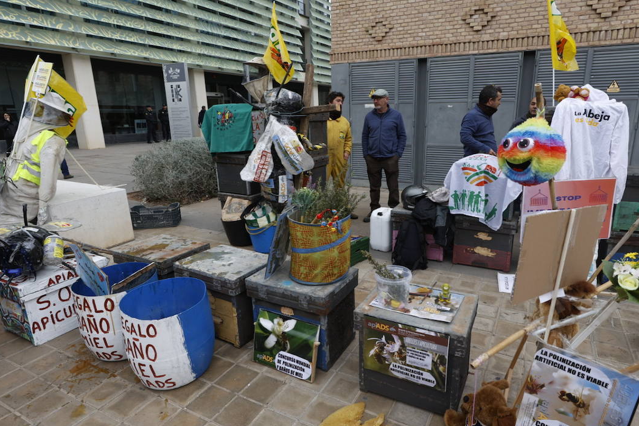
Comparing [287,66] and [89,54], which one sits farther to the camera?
[89,54]

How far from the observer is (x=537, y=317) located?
2029mm

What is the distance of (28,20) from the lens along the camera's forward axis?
14031 millimetres

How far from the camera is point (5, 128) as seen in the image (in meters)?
12.5

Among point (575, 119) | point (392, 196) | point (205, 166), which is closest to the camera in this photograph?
point (575, 119)

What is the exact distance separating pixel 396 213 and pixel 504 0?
5475mm

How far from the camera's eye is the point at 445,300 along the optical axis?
7.71 feet

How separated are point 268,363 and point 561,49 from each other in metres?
4.02

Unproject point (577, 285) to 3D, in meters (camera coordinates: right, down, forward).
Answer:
(1.36, 0.38, 1.80)

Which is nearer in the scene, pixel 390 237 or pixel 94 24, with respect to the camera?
pixel 390 237

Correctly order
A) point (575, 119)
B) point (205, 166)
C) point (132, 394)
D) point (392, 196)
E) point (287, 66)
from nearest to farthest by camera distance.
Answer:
point (132, 394) < point (575, 119) < point (287, 66) < point (392, 196) < point (205, 166)

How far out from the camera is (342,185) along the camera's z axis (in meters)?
3.13

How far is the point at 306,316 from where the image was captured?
8.79 feet

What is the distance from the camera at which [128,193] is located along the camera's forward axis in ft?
27.9

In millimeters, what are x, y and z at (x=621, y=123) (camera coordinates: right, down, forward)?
(3063, -910, 3402)

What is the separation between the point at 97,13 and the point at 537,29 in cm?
1667

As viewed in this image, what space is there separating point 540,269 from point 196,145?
26.9 ft

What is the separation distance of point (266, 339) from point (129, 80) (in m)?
20.2

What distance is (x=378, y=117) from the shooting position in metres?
5.69

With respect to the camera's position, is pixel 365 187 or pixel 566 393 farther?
pixel 365 187

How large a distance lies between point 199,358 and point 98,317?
0.82m

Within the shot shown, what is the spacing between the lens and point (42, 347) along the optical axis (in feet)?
10.9

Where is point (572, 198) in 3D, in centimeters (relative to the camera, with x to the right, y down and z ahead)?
(257, -15, 346)
